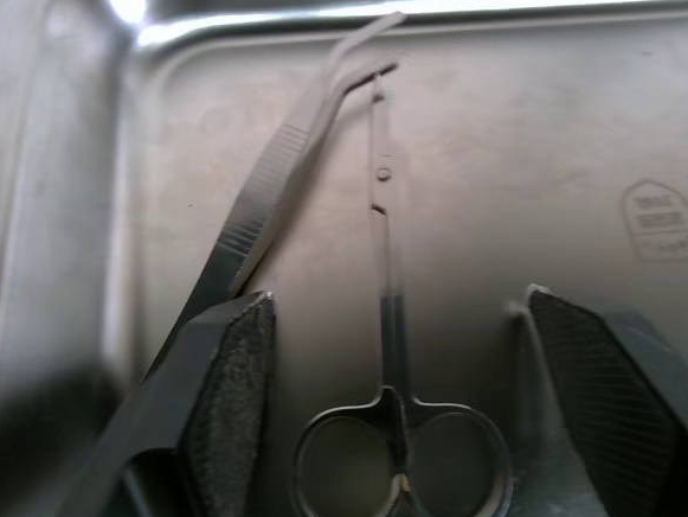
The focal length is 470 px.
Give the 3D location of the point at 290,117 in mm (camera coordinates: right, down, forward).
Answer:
(-14, -36, 121)

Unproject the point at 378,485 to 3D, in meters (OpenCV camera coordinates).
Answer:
(0.007, 0.045, 0.093)

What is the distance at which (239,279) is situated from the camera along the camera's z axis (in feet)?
0.34

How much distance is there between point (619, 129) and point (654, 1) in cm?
3.9

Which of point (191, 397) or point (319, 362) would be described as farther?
point (319, 362)

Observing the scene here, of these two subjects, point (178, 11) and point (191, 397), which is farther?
point (178, 11)

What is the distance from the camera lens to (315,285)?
0.11 m

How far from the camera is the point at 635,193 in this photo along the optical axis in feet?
0.38

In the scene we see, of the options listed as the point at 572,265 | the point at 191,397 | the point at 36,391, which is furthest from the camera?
the point at 572,265

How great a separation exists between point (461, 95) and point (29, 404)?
0.393 feet

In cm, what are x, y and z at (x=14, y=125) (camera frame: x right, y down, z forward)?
(-6.9, -2.8, 9.8)

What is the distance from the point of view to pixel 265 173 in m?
0.12

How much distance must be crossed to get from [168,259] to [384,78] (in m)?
0.07

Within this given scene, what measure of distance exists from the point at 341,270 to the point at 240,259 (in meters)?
0.02

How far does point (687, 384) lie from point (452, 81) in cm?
9.5

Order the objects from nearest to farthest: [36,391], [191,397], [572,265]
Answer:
[191,397]
[36,391]
[572,265]

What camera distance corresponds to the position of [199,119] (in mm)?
123

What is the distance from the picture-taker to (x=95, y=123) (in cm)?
11.5

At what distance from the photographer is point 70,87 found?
4.36 inches

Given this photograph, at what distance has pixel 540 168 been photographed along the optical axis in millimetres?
121

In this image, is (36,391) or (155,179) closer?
(36,391)

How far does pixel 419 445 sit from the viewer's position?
0.09m

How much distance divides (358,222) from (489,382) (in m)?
0.05
